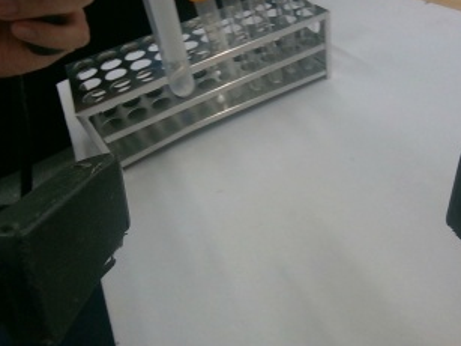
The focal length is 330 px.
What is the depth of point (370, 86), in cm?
33.6
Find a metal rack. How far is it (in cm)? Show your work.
Location: (134, 118)
Endpoints: (80, 121), (327, 28)
Span in pixels = √((327 - 80)² + (121 - 28)²) = 264 px
Actual span ≈ 24.0 cm
Depth = focal length × actual span / span in pixels = 330 × 24.0 / 264 = 30.0 cm
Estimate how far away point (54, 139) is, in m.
1.270
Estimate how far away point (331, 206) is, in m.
0.242
